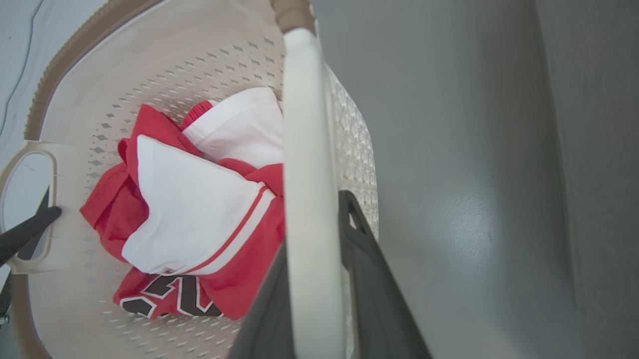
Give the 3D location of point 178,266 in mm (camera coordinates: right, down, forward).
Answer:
(-120, 76, 201)

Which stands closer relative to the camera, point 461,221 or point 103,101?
point 461,221

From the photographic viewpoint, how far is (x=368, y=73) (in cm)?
21.0

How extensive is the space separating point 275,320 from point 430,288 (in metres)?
0.156

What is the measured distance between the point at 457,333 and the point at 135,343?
0.234 meters

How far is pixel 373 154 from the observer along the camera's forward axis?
0.195m

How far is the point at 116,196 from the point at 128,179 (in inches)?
0.76

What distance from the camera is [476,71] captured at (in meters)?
0.172

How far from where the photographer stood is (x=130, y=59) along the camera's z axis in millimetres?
164

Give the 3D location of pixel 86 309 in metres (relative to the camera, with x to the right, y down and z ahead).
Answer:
(-0.201, 0.114, 0.195)

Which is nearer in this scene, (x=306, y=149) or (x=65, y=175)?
(x=306, y=149)

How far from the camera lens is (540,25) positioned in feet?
0.512

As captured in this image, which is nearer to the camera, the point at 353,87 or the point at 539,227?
the point at 539,227

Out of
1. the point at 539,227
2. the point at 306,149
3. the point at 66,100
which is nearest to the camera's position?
the point at 306,149

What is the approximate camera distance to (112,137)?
0.748 ft

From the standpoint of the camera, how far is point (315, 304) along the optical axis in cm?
5.5

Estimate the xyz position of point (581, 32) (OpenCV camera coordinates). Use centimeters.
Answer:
(16.4, -9.1, 14.5)

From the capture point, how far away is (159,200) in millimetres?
211

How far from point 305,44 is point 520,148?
0.530ft

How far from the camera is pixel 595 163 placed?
0.137 metres

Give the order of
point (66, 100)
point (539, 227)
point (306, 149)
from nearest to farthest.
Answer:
1. point (306, 149)
2. point (539, 227)
3. point (66, 100)

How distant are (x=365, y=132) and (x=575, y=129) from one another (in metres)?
0.129
